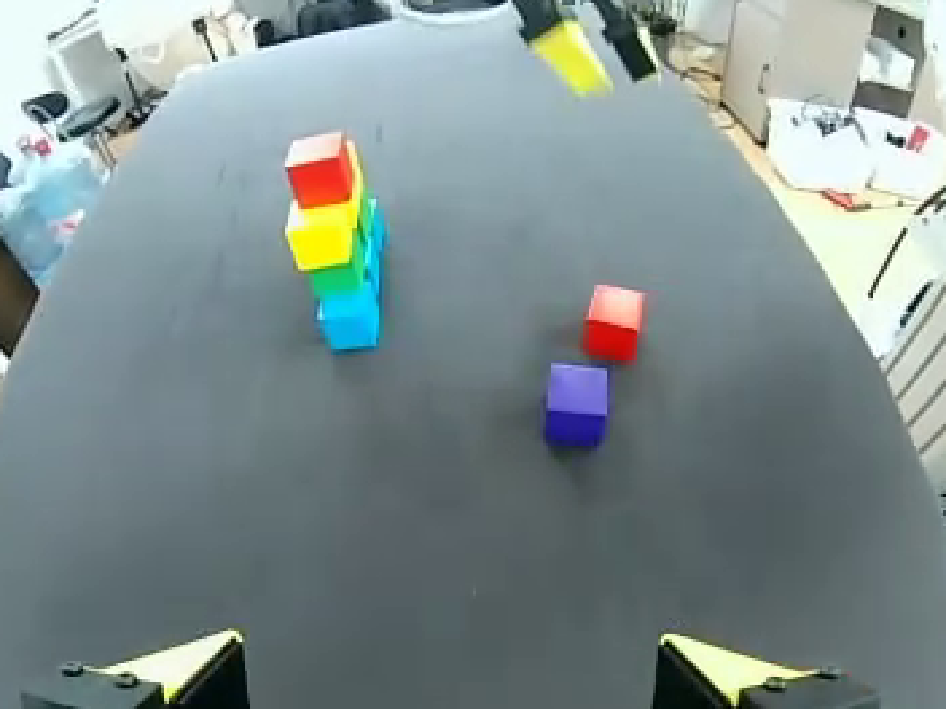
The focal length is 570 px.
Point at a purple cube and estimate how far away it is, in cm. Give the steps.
Location: (579, 390)
Endpoints: (577, 366), (577, 447)
Span in the image = 447 - 366 = 81 px
True span ≈ 4.2 cm
Depth = focal length × true span / span in the image = 570 × 4.2 / 81 = 29.6 cm
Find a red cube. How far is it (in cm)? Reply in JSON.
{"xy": [323, 162], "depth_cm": 26.4}
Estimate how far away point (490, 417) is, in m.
0.312
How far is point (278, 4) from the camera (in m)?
2.123
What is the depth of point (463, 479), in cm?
29.4
